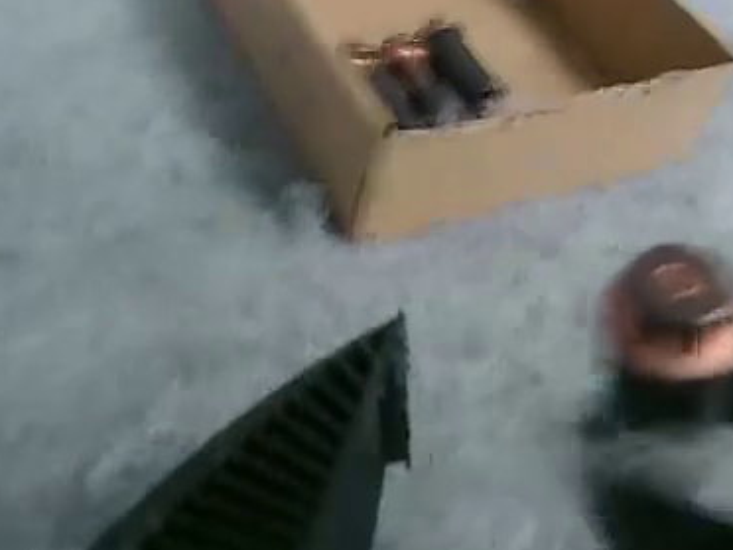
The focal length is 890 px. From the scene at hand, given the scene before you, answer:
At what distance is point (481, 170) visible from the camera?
0.28m

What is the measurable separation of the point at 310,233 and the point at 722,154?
172 mm

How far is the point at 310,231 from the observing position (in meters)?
0.28

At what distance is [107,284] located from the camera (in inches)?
10.12

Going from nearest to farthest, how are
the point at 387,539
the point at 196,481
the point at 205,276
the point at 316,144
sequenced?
the point at 196,481 → the point at 387,539 → the point at 205,276 → the point at 316,144

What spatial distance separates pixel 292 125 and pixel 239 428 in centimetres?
20.4

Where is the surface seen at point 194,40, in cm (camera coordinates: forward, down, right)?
(33.3, -8.7, -6.4)

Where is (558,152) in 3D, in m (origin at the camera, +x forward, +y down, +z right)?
(0.288, -0.040, 0.063)

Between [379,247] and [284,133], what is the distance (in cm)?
5.7

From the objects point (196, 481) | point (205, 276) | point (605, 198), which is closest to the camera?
point (196, 481)

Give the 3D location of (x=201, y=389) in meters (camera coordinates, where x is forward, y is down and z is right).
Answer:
(0.240, 0.029, -0.042)

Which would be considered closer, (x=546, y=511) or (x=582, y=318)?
(x=546, y=511)

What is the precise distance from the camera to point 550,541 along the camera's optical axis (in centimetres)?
22.5

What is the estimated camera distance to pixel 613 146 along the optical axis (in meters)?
0.30

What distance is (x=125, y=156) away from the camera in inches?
11.41

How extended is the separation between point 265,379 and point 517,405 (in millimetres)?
70

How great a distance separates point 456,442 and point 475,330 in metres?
0.04

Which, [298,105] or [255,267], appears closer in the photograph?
[255,267]

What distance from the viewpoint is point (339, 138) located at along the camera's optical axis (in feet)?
0.87

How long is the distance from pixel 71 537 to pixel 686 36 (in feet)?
0.83

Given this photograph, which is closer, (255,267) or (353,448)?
(353,448)

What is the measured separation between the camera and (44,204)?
0.27 metres

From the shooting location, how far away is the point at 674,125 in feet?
1.00
